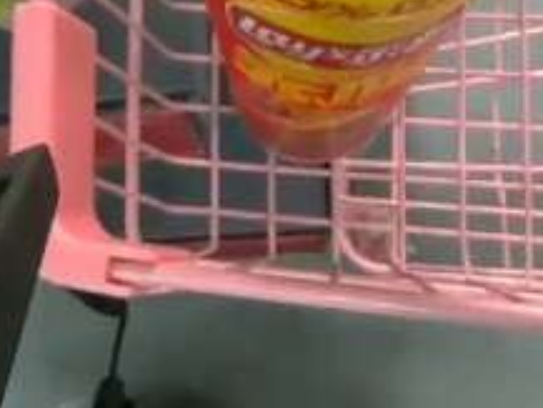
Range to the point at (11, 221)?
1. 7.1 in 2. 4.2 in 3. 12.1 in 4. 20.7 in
2. 4.2 in
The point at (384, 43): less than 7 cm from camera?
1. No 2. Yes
1. No
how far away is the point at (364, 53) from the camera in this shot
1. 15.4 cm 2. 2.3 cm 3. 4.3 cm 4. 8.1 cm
1. 15.4 cm
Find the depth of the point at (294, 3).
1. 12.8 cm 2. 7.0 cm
1. 12.8 cm
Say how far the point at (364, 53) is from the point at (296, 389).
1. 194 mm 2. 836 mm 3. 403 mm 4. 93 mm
2. 836 mm
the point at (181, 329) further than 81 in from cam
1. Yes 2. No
2. No
